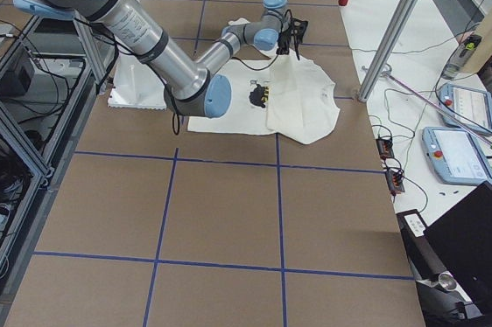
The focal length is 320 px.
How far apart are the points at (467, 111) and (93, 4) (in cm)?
169.0
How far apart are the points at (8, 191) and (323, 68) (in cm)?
195.2
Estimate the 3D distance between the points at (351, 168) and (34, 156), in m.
1.840
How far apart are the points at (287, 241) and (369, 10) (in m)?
1.806
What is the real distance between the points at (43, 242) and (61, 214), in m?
0.107
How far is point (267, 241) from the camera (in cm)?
106.4
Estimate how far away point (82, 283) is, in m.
0.986
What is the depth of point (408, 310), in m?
0.943
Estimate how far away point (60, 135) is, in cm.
235.1
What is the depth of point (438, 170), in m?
1.327
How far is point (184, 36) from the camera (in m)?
1.738
